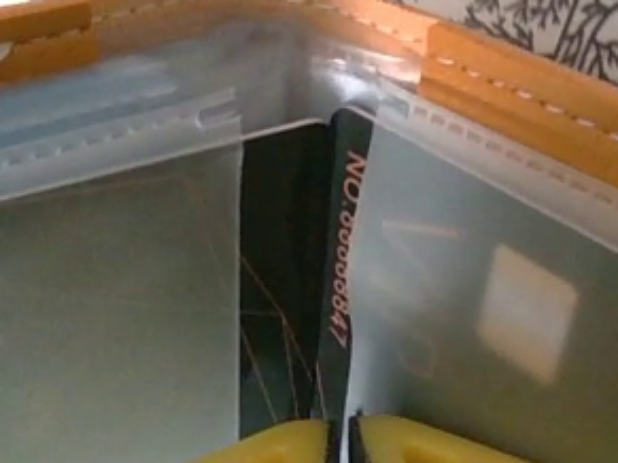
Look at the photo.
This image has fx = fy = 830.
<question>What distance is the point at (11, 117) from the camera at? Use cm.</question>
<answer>7.1 cm</answer>
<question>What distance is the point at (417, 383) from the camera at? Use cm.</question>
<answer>8.9 cm</answer>
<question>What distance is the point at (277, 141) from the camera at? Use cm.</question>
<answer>8.7 cm</answer>
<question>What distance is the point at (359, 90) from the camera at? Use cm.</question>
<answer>8.6 cm</answer>
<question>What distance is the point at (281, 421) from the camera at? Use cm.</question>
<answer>10.4 cm</answer>
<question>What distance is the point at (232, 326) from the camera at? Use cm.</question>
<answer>9.3 cm</answer>
